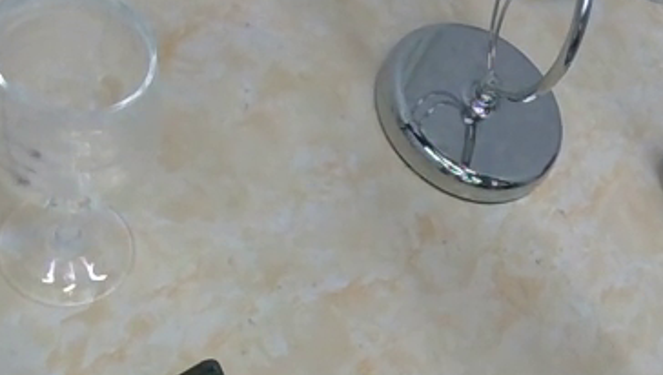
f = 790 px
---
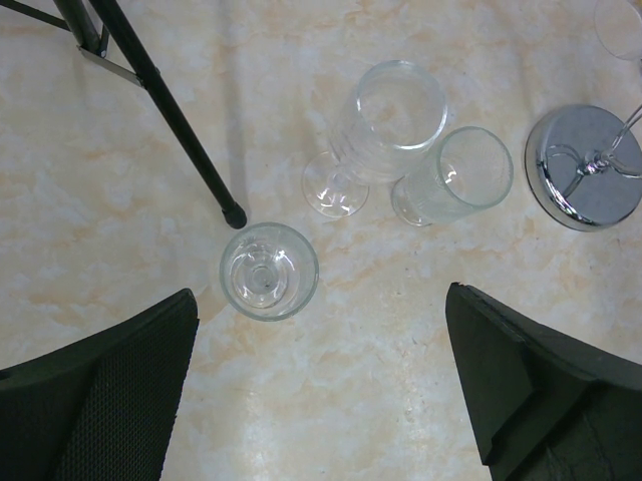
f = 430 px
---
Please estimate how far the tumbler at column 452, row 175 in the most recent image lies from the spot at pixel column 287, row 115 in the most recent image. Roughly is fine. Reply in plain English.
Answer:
Roughly 18 centimetres.
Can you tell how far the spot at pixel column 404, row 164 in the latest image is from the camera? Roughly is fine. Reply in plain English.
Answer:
Somewhere near 28 centimetres.
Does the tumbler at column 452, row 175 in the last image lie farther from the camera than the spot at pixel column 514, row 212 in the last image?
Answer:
no
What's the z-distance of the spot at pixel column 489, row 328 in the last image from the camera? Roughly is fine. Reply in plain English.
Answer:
11 centimetres.
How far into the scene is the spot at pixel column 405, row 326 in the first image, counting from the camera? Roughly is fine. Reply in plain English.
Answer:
49 centimetres or so.
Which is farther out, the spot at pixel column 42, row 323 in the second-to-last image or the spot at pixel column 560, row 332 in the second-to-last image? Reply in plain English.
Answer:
The spot at pixel column 560, row 332 in the second-to-last image sits farther back.
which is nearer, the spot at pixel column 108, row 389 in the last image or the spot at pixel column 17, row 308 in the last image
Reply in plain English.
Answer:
Looks like the spot at pixel column 108, row 389 in the last image.
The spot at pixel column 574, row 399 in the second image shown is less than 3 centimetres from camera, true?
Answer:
no
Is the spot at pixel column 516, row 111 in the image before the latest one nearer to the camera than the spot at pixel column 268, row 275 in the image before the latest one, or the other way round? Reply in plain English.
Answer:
Looks like the spot at pixel column 268, row 275 in the image before the latest one.
